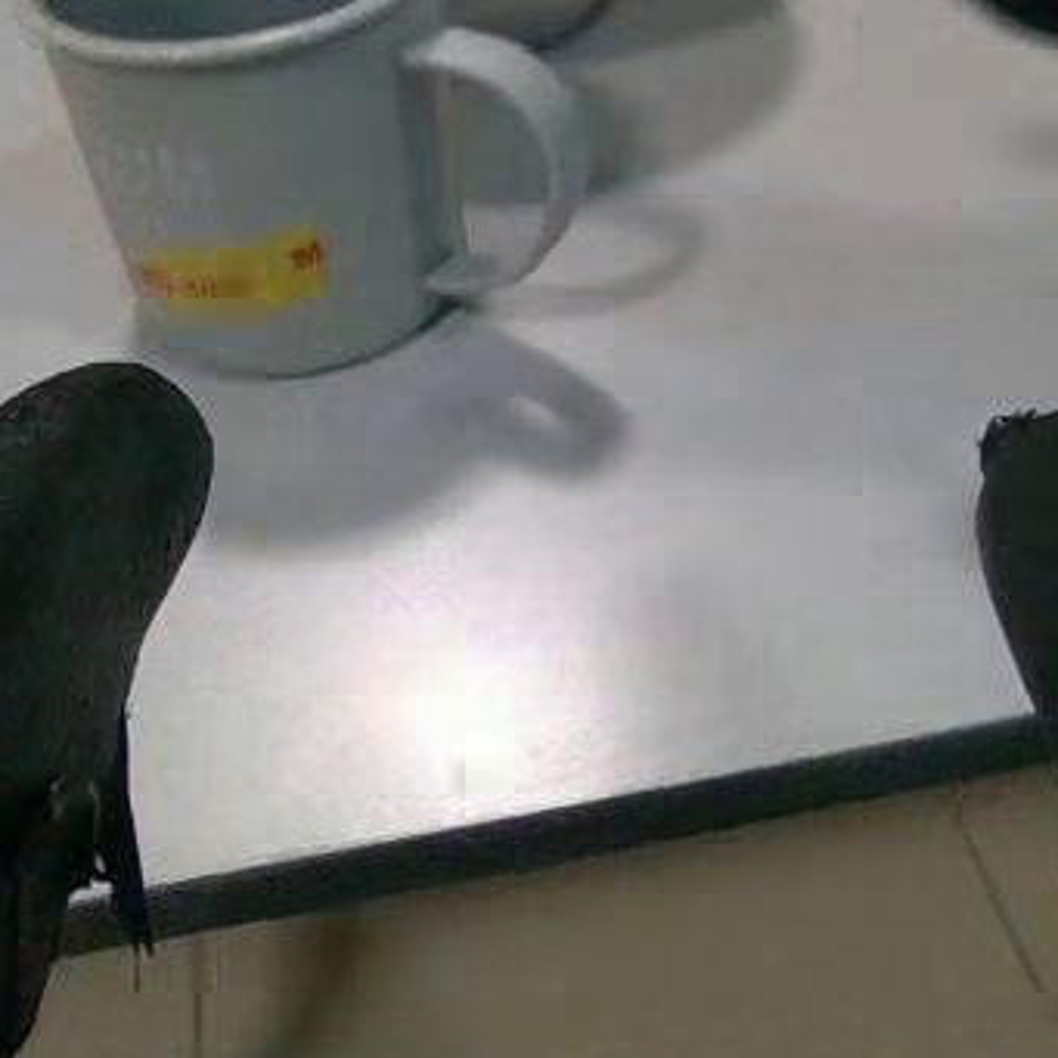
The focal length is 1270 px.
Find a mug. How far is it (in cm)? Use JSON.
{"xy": [249, 38], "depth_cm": 20.5}
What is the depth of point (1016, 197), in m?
0.283
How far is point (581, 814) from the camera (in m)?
0.190
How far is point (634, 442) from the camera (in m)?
0.241
